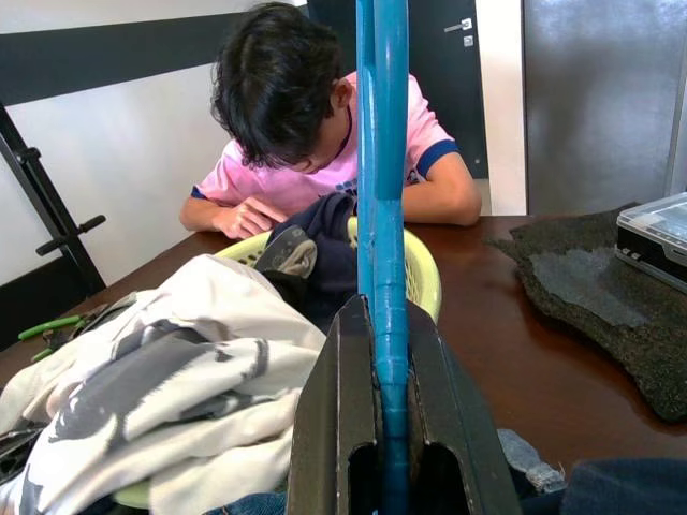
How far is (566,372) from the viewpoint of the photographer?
0.336m

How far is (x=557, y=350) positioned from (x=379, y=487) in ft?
1.114

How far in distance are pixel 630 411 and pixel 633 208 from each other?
238 millimetres

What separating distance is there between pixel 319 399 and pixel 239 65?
1.799 feet

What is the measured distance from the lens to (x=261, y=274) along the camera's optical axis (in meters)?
0.353

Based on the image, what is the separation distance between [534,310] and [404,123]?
37.7 centimetres

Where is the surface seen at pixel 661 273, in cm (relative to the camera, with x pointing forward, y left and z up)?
(39.2, -28.7, -2.0)

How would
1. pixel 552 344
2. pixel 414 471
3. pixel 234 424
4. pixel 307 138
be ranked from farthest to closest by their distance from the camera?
1. pixel 307 138
2. pixel 552 344
3. pixel 234 424
4. pixel 414 471

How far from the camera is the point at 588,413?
0.984ft

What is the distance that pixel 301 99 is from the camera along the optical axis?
54.3 cm

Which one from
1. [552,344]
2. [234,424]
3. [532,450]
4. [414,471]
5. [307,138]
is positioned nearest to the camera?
[414,471]

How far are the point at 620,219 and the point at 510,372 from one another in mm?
211

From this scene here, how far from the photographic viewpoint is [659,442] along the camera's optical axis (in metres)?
0.272

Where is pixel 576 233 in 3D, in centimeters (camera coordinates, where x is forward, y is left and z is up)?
(49.6, -26.5, 2.1)

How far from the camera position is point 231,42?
1.790 feet

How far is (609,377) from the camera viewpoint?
1.057 feet

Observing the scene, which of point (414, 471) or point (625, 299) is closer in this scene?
point (414, 471)

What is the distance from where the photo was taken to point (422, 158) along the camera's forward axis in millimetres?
692

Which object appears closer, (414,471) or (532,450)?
(414,471)

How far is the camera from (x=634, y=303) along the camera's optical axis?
0.371 m

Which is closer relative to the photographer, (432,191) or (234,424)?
(234,424)

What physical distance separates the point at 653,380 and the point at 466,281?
207 millimetres

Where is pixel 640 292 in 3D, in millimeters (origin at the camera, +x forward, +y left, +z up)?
(384, -262, -37)
